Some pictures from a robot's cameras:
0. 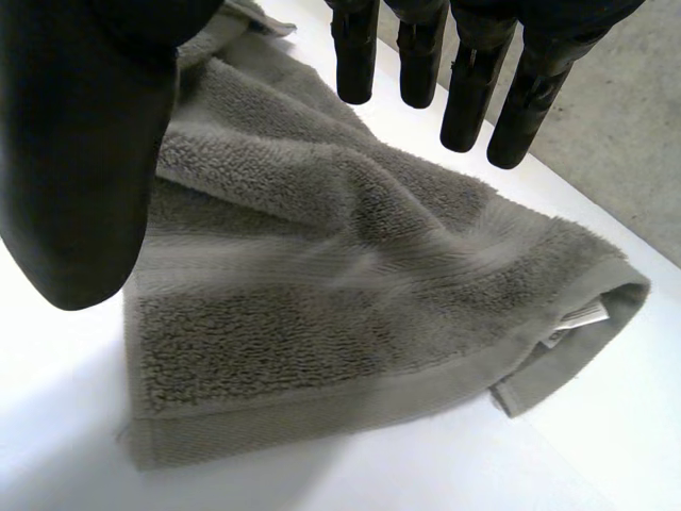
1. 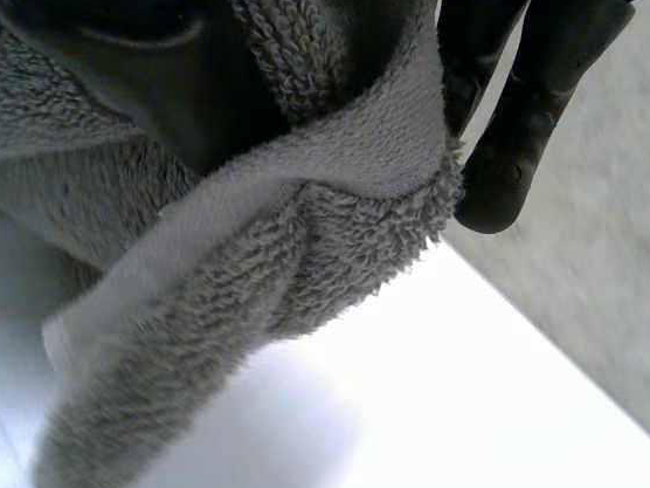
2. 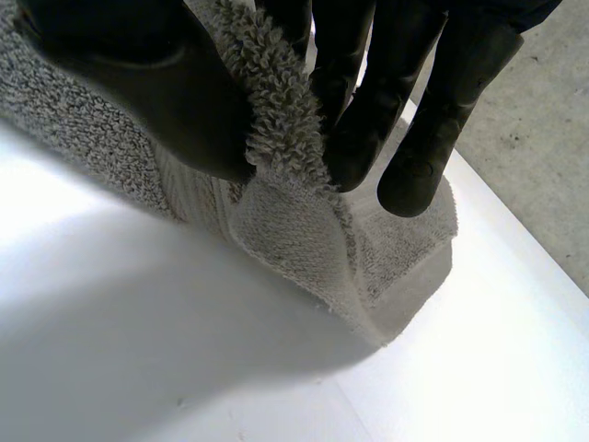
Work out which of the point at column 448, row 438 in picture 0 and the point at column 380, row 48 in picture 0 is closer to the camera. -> The point at column 448, row 438 in picture 0
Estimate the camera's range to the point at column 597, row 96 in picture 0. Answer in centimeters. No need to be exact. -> About 61 centimeters
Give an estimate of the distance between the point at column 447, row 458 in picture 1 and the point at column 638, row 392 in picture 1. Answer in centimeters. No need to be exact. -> About 37 centimeters
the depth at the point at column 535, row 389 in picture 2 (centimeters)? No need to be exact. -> About 27 centimeters
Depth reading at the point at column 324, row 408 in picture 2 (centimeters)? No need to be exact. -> About 15 centimeters
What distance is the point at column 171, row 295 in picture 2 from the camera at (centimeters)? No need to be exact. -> About 15 centimeters
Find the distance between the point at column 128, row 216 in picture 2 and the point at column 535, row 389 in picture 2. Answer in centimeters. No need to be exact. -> About 30 centimeters
